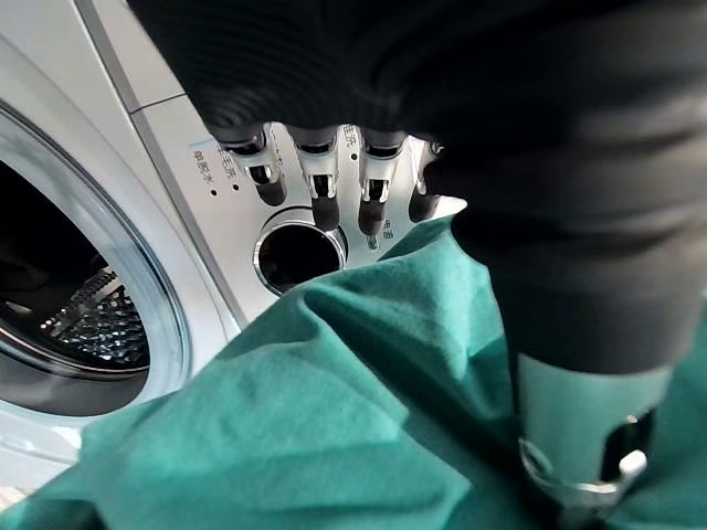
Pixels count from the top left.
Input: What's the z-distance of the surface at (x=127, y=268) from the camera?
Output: 27.2cm
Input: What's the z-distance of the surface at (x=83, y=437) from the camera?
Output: 10.4cm
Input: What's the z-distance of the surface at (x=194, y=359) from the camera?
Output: 32.8cm
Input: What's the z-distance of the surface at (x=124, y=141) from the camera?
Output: 21.5cm
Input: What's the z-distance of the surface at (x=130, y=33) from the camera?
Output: 18.2cm
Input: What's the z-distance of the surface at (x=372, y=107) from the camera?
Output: 7.8cm
